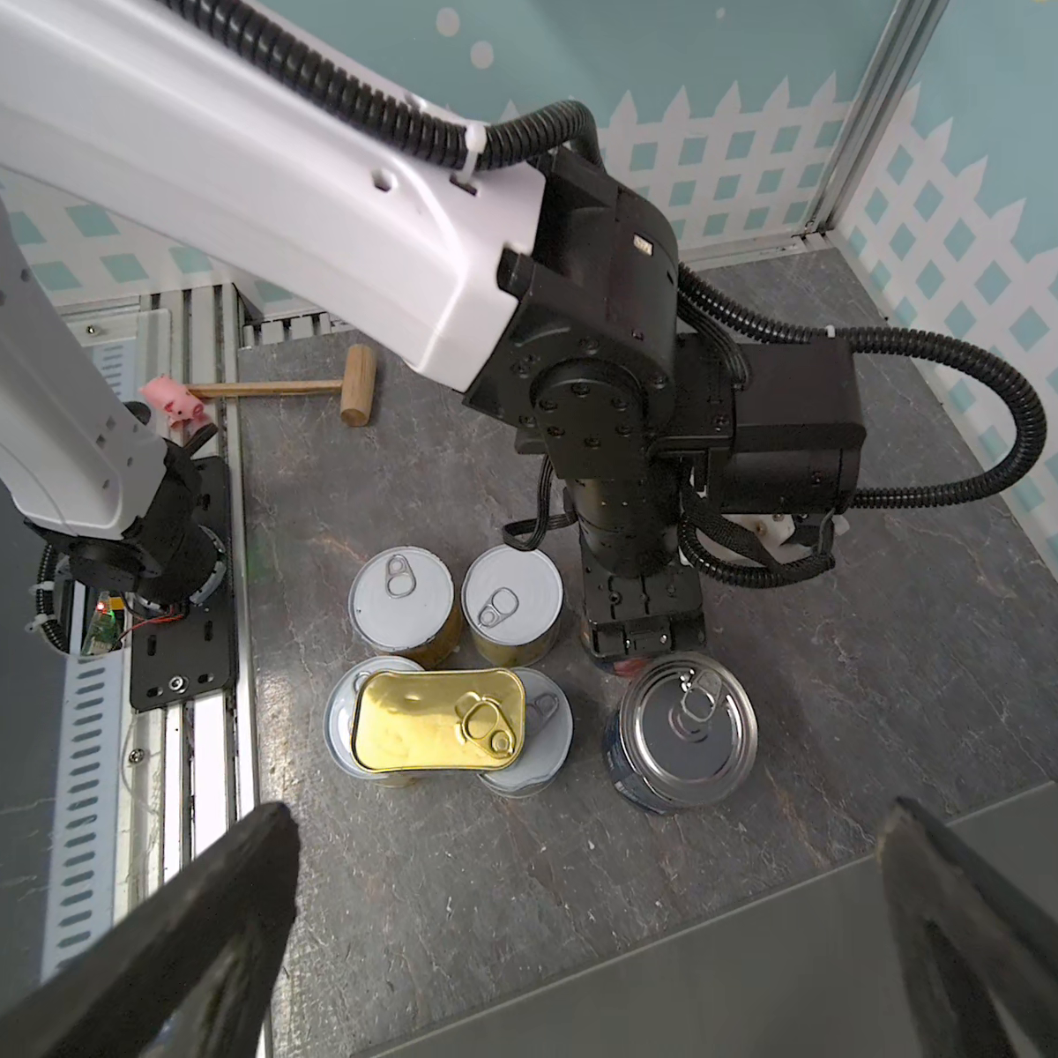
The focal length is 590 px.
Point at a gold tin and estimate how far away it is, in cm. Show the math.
Position in the image: (444, 721)
Edge pixels: (356, 722), (525, 719)
Size in pixels = √((525 - 356)² + (722 - 719)²) = 169 px
Real size ≈ 9.9 cm
Distance = focal length × real size / size in pixels = 590 × 9.9 / 169 = 34.6 cm
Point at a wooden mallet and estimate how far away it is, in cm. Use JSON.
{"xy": [356, 383], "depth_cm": 56.0}
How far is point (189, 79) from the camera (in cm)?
14.4
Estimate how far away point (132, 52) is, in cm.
14.0
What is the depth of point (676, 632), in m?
0.343
